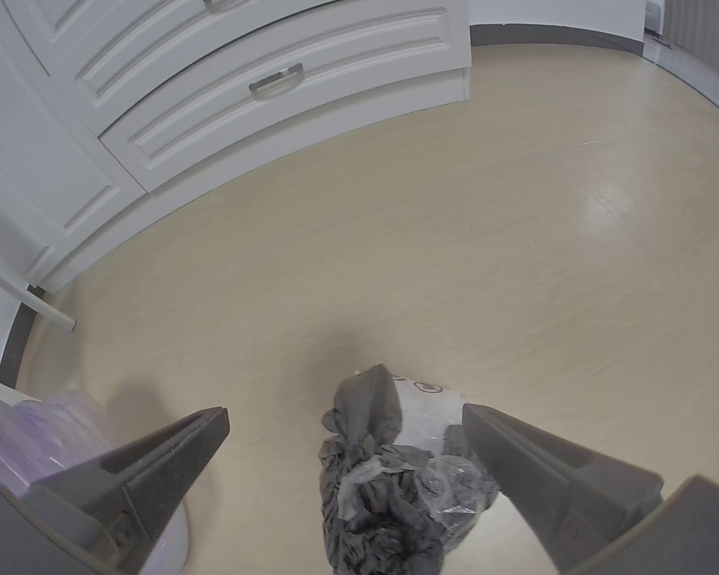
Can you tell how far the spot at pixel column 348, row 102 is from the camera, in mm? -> about 457 mm
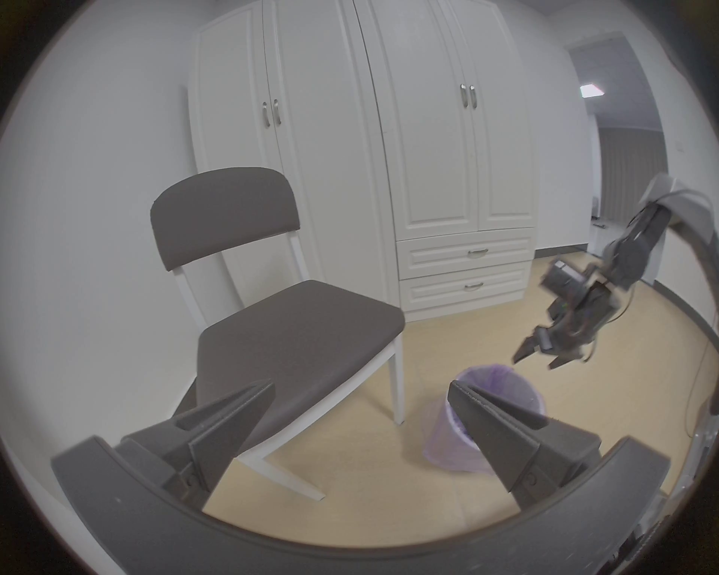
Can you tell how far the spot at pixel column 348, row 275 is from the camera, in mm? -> about 874 mm
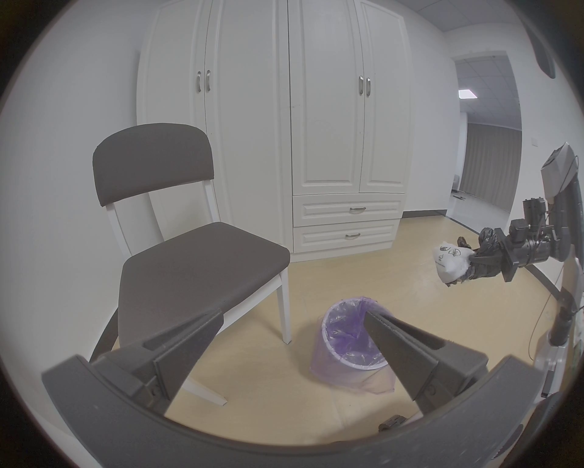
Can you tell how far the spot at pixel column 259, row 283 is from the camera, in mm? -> about 296 mm
